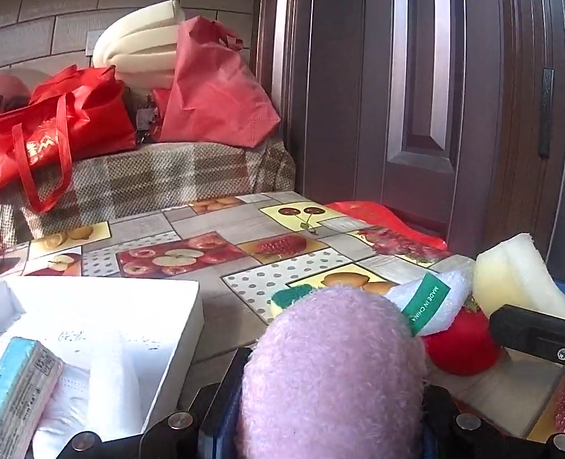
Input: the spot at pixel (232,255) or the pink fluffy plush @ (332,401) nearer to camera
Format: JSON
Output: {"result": "pink fluffy plush @ (332,401)"}
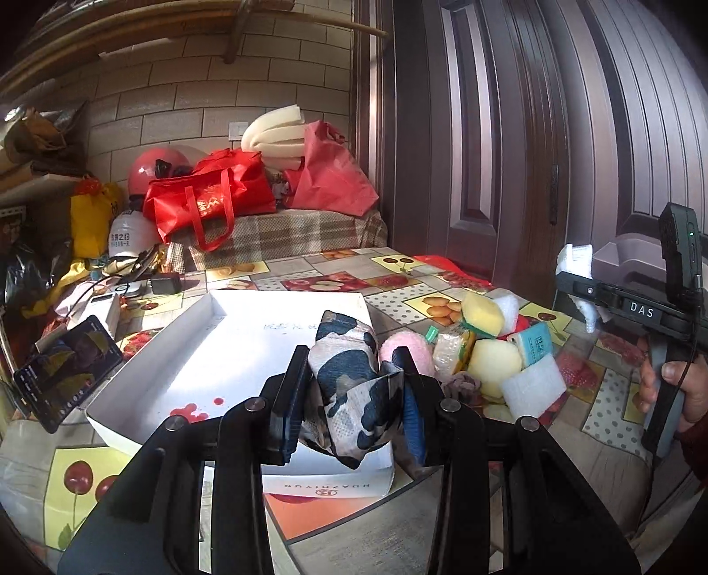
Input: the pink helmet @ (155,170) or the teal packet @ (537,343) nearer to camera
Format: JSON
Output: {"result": "teal packet"}
